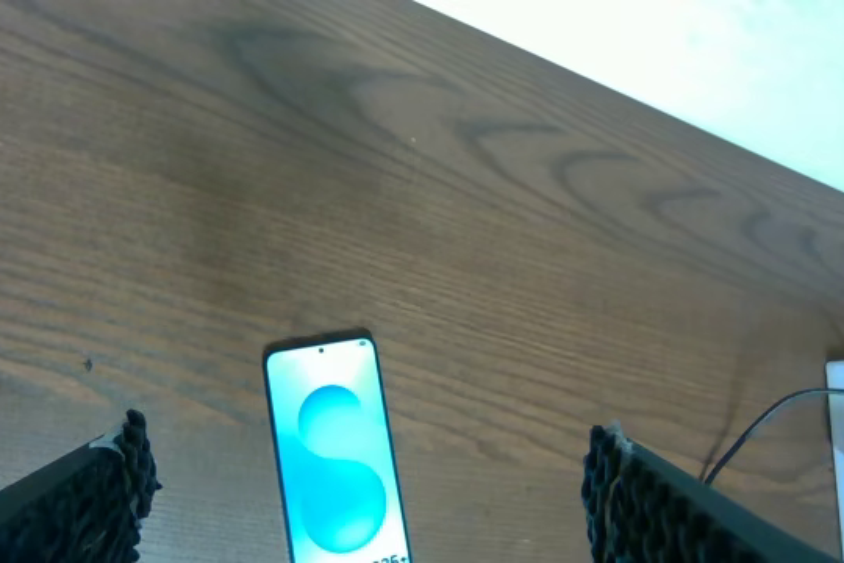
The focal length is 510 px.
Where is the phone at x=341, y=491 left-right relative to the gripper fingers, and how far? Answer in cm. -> left 2.0 cm
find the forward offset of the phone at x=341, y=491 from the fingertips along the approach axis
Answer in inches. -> 6.0 in
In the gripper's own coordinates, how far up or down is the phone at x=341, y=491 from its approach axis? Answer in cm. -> down 18.2 cm
